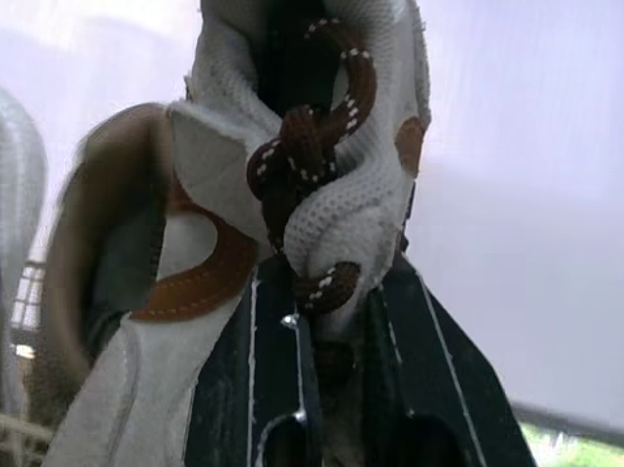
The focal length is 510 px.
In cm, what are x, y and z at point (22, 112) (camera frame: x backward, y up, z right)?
(-24.1, 6.0, -14.5)

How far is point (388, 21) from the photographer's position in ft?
0.26

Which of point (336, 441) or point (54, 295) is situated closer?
point (336, 441)

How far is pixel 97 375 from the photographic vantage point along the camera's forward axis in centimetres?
9.8

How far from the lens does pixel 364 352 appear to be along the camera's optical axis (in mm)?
75

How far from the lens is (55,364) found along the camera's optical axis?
16.6cm

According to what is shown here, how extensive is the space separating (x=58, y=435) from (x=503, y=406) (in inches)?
3.17

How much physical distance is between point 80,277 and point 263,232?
109 mm

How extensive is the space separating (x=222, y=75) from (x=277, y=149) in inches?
0.89

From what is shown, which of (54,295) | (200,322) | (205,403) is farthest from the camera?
(54,295)

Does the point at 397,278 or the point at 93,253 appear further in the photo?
the point at 93,253

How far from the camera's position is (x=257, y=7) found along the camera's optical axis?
0.09m

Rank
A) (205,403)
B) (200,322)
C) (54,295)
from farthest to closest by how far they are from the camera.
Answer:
(54,295), (200,322), (205,403)

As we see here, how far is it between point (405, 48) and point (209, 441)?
6.6 centimetres

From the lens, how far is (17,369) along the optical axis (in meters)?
0.19

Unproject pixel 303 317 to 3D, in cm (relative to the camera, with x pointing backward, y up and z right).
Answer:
(-7.0, -1.1, -0.1)

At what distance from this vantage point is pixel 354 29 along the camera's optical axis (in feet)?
0.26

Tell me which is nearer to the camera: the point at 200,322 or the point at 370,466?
the point at 370,466

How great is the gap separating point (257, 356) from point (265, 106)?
44 mm

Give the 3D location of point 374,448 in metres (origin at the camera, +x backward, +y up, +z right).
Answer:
(-0.070, -0.029, 0.008)

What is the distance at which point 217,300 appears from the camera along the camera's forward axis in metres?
0.10

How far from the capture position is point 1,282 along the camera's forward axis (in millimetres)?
197

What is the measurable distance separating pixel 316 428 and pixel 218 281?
0.161 feet
